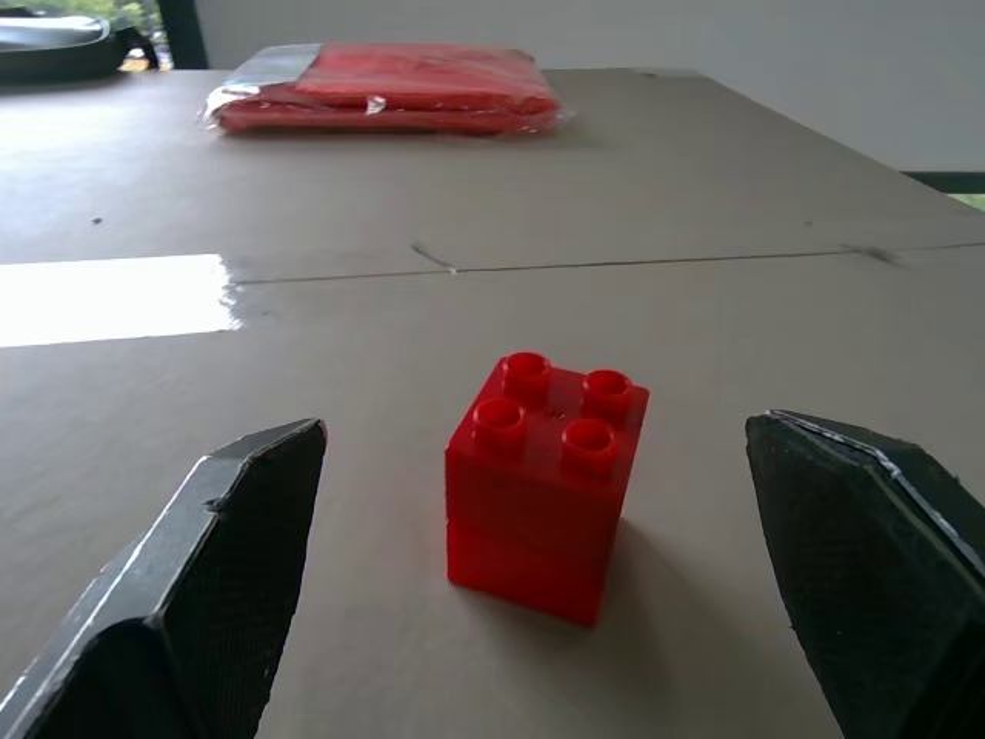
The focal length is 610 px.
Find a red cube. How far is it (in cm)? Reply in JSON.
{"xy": [547, 485], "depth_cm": 10.3}
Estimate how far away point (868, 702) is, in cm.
6.8
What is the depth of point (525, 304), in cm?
21.5
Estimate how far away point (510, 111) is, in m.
0.371
